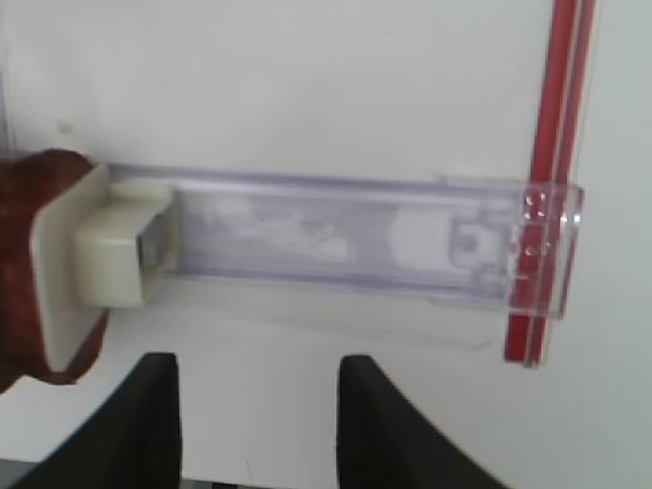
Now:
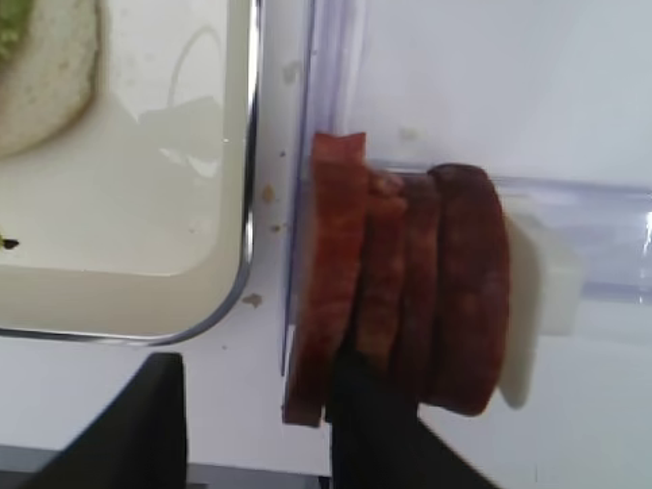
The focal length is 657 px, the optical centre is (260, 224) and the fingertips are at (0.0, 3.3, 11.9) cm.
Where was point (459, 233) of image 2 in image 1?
[7, 207]
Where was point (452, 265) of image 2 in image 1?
out of view
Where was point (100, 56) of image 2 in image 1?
out of view
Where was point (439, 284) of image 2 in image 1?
out of view
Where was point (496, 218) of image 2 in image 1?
[45, 193]
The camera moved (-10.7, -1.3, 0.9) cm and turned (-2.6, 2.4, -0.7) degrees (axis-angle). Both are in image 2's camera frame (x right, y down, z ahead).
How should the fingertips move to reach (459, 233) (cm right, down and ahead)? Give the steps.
In image 1: (7, 207)
Lens distortion: small
With the camera's turn undone = (7, 207) rotated by (2.6, -2.4, 0.7) degrees = (-25, 173)
Parallax in x = -25 − 459 = -484 px
Pixels from centre = -25 − 260 = -285 px
Depth = (focal length × move right − pixels from centre × move ahead) ÷ parallax = (657 × (-10.7) − (-285) × 0.9) ÷ (-484) = (-7029.9 − (-256.5)) ÷ (-484) = -6773.4 ÷ (-484) = 14.0 cm
Right of the camera = (x − centre x) × depth ÷ focal length = (459 − 260) × 14.0 ÷ 657 = 4.2 cm
Down from the camera = (y − centre y) × depth ÷ focal length = (233 − 224) × 14.0 ÷ 657 = 0.2 cm
Offset = (right, down, depth) − fingertips = (4.2, 0.2, 14.0) − (0.0, 3.3, 11.9) = (4.2, -3.1, 2.1) cm
Would closing now pinch that exact spot? no
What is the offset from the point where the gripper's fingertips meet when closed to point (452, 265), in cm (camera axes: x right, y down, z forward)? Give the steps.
In image 1: out of view, so can't triangulate
Depth by eye ≈ 13.8 cm
Right of the camera = (x − centre x) × depth ÷ focal length = (452 − 260) × 13.8 ÷ 657 = 4.0 cm
Down from the camera = (y − centre y) × depth ÷ focal length = (265 − 224) × 13.8 ÷ 657 = 0.9 cm
Offset = (right, down, depth) − fingertips = (4.0, 0.9, 13.8) − (0.0, 3.3, 11.9) = (4.0, -2.4, 1.9) cm
Would closing now pinch that exact spot? no
